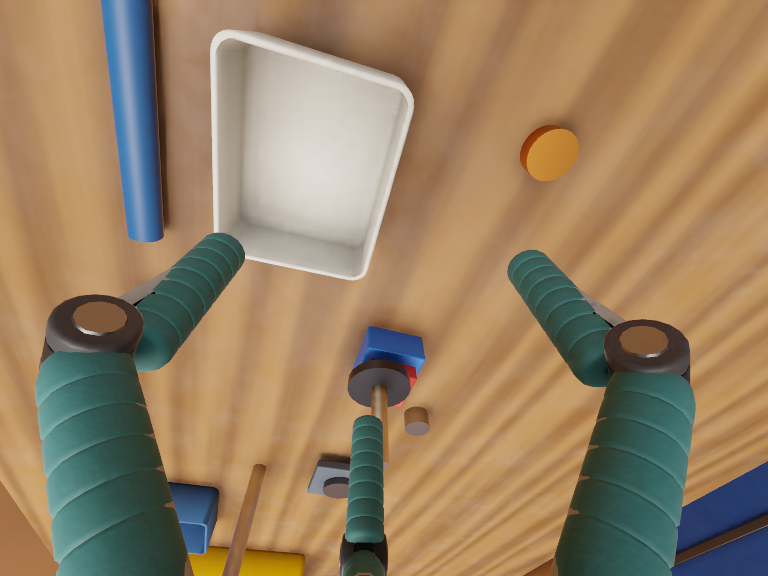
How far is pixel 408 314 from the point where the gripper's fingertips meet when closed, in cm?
16.1

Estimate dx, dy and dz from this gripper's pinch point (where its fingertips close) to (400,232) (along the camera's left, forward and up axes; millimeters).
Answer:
(-15, 114, 54)

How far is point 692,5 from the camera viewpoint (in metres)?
0.173

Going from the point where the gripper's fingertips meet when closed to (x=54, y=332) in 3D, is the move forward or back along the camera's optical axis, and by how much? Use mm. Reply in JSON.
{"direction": "back", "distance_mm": 72}

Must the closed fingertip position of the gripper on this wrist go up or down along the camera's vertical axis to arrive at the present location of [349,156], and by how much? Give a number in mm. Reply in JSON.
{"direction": "up", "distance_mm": 95}

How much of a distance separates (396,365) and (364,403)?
4.7cm

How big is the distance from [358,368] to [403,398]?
4.8cm

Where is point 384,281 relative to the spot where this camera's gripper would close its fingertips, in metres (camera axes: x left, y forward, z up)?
(-0.004, 0.139, 0.019)

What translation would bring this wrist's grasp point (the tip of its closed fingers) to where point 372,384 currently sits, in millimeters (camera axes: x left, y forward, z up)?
(5, 136, -61)

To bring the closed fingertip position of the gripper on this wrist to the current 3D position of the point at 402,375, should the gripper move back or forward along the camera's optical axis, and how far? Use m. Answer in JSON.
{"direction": "forward", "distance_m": 0.130}

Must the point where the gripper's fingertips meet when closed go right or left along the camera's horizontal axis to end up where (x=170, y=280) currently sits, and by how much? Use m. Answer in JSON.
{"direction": "left", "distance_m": 0.047}

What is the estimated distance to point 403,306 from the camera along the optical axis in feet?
0.929

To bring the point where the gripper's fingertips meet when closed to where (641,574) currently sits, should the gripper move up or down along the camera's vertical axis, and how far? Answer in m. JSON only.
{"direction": "down", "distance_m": 0.024}

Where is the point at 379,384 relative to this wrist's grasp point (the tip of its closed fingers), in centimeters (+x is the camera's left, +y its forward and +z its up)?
(0.0, 13.6, -6.1)

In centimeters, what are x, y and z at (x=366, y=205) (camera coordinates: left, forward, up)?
(1.2, 22.8, 5.5)

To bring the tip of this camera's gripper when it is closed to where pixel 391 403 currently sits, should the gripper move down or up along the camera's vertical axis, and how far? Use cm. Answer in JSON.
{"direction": "down", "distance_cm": 8.1}

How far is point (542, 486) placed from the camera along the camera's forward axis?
477 mm

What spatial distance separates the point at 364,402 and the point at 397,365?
0.151 ft

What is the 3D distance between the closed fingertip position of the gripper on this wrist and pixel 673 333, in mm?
87

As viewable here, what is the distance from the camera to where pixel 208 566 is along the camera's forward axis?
556 mm
